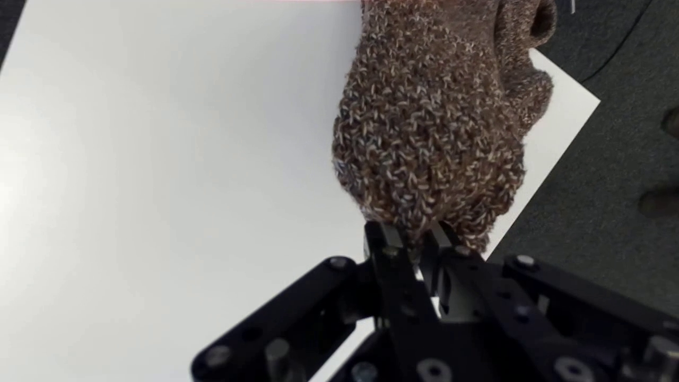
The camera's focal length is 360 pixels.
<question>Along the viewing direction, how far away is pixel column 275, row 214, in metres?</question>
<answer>It's roughly 0.550 metres from the lens.</answer>
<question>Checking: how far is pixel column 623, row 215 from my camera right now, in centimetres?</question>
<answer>Roughly 154.8 centimetres.</answer>
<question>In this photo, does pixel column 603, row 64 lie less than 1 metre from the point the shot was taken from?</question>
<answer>No.</answer>
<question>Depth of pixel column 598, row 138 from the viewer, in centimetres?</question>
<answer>Its depth is about 142.9 centimetres.</answer>
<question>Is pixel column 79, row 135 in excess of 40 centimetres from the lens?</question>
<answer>Yes.</answer>
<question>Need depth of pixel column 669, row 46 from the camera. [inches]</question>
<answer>Approximately 53.4 inches.</answer>
